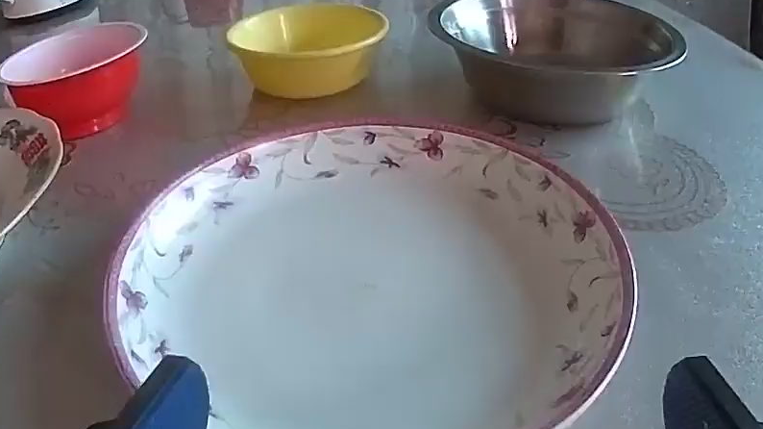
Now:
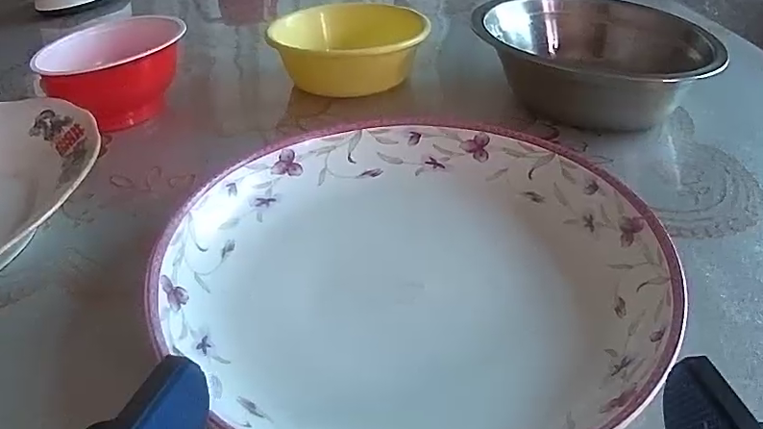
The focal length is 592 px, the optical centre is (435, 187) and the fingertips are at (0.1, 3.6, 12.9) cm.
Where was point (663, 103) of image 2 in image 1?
[622, 96]
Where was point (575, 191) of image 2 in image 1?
[528, 188]
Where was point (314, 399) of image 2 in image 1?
[267, 400]
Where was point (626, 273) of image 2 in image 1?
[578, 268]
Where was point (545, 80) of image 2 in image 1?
[501, 76]
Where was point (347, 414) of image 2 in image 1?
[298, 415]
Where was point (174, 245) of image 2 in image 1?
[133, 251]
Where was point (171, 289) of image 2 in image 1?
[130, 294]
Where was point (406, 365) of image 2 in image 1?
[357, 365]
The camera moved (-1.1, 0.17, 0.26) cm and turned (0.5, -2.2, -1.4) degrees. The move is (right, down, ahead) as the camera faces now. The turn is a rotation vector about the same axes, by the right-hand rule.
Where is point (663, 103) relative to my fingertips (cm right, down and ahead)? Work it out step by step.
In image 1: (622, 96)
Lens distortion: too large to triangulate
Estimated depth ≈ 33.2 cm
Right of the camera ≈ 13.6 cm
Down from the camera ≈ -5.0 cm
Offset = (right, down, depth) − fingertips = (13.6, -5.0, 33.2) − (0.1, 3.6, 12.9) = (13.5, -8.6, 20.3) cm
If I closed now, would that point be between the fingertips? no
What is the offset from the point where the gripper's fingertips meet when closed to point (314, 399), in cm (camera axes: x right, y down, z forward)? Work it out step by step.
In image 1: (267, 400)
Lens distortion: too large to triangulate
Estimated depth ≈ 18.3 cm
Right of the camera ≈ -4.0 cm
Down from the camera ≈ 7.0 cm
Offset = (right, down, depth) − fingertips = (-4.0, 7.0, 18.3) − (0.1, 3.6, 12.9) = (-4.1, 3.4, 5.4) cm
If I closed now, would that point be between the fingertips? no
